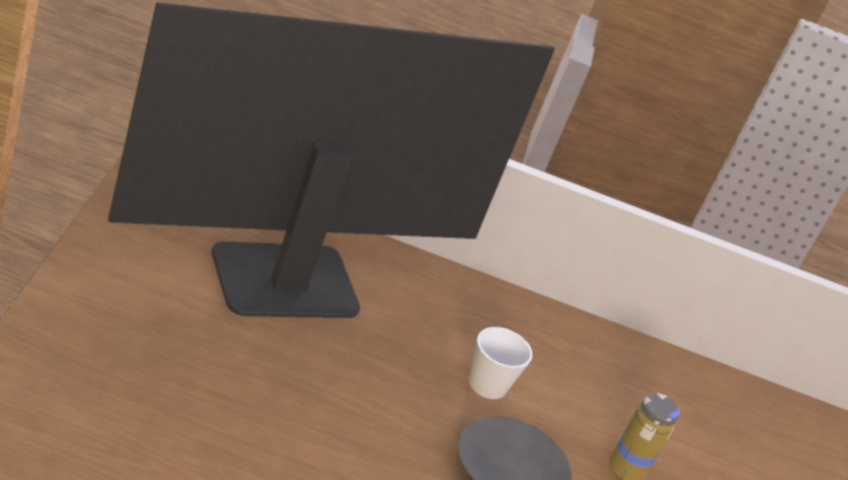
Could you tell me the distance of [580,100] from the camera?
12.980 feet

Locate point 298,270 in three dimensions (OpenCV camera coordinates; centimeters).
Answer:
(-19.6, 4.8, 225.5)

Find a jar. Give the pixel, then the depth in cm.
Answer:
(644, 437), 212.4 cm

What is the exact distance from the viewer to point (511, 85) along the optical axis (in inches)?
85.52

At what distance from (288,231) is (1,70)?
1.860ft

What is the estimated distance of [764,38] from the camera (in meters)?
3.75

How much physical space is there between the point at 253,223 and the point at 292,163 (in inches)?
4.81

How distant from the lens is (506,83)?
7.108 ft

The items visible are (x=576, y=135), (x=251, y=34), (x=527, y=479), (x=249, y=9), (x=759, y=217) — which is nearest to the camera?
(x=251, y=34)

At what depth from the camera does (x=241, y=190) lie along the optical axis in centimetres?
214.9

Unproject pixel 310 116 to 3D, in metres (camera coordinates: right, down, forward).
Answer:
(-0.165, -0.180, 2.097)

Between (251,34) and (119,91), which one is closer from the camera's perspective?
(251,34)

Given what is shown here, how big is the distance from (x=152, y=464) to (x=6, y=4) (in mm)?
820

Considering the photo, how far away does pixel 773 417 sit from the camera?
241.7cm

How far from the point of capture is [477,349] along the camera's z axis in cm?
220.2

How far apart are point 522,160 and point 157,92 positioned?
220.3 centimetres

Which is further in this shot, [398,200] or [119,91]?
[119,91]

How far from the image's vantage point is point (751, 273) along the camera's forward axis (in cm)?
238.3

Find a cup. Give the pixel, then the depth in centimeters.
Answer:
[498, 361], 227.0 centimeters
